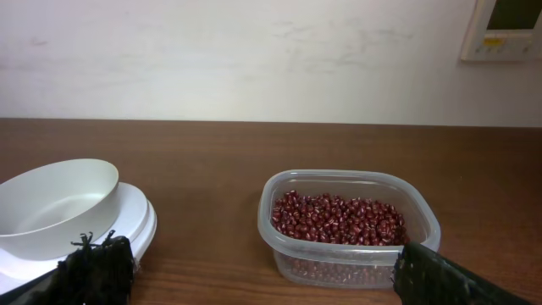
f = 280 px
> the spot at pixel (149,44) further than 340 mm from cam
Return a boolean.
True
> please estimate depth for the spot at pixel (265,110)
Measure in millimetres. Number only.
616
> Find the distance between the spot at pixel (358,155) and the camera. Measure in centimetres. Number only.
49.4
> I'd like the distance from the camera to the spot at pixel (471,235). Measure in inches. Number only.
12.8
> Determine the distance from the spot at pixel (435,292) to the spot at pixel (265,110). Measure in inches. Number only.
22.0
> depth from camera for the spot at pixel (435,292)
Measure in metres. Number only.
0.075
